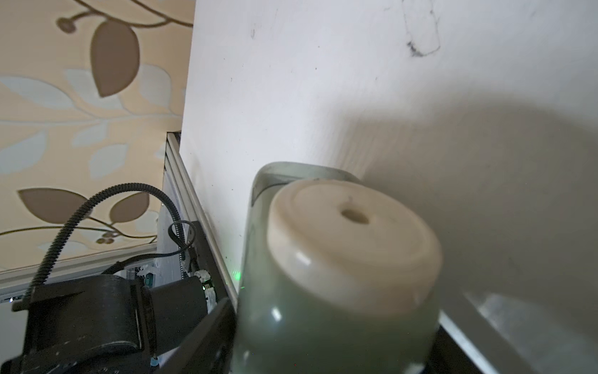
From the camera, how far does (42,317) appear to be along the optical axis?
200 millimetres

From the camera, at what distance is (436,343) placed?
76 millimetres

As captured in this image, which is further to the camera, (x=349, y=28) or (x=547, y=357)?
(x=349, y=28)

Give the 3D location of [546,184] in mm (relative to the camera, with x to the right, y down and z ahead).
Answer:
(76, -1, 70)

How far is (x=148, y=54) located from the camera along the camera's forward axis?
0.379 m

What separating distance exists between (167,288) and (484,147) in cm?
29.6

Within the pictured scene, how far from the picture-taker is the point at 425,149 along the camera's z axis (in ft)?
0.315

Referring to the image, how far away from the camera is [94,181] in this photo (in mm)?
455

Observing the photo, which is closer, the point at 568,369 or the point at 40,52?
the point at 568,369

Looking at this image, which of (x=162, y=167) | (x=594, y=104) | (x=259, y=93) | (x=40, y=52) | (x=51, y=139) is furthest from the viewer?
(x=162, y=167)

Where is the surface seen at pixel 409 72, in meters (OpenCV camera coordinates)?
(0.047, -0.045, 0.099)

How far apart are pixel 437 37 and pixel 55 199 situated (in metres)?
0.598

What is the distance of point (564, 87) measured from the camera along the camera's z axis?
65mm

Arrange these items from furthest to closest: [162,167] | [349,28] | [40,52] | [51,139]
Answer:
[162,167]
[51,139]
[40,52]
[349,28]

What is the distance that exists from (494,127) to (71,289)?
31.2 centimetres

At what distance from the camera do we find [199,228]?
32.5 centimetres

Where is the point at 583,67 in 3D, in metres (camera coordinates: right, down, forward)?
(0.079, -0.031, 0.062)

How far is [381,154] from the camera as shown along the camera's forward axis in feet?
0.366

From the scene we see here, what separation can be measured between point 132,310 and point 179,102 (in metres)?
0.332

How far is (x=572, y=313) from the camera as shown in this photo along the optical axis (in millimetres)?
68

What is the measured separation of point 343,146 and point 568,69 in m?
0.084

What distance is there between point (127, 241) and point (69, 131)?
0.886 feet
